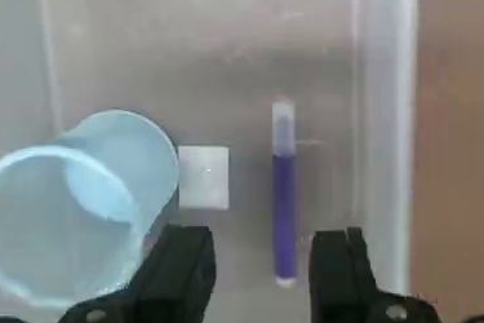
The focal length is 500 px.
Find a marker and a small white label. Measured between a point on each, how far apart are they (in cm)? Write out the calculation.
Marker: pixel (283, 193), depth: about 35.3 cm
Small white label: pixel (204, 176), depth: about 35.5 cm
Offset in the image plane: about 5.7 cm
Depth offset = 35.5 - 35.3 = 0.2 cm
Distance = sqrt(offset in the image plane^2 + depth offset^2) = sqrt(5.7^2 + 0.2^2) = 5.7 cm
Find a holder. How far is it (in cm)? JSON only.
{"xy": [62, 215], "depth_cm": 34.7}
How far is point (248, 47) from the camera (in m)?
0.339
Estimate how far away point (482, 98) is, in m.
0.349
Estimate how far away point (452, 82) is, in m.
0.347
